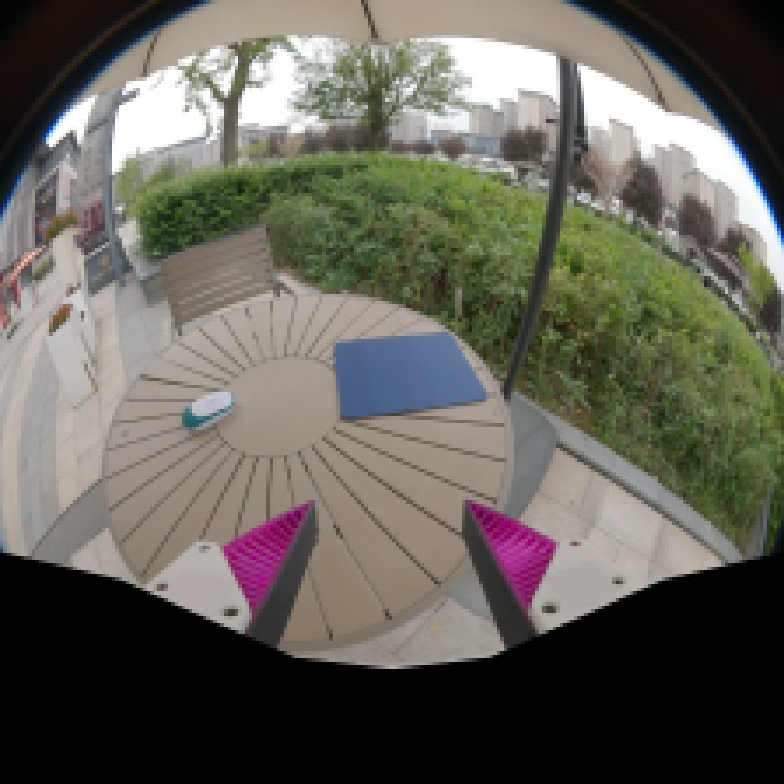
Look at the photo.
Prompt: What's the distance between the blue mousepad at pixel (411,372) and the mouse at pixel (211,407)? Report lengths in inches. Just the number.
Response: 14.1

Prompt: The blue mousepad at pixel (411,372), length end to end? Report lengths in inches. Just the number.
Response: 10.2

Prompt: Tell me how far into the scene the blue mousepad at pixel (411,372) sits, measured from the camera. Report lengths in inches. Just the number.
Response: 22.0

Prompt: How far off is the mouse at pixel (211,407) from whoever took this picture? Report lengths in inches. Just the number.
Response: 17.5

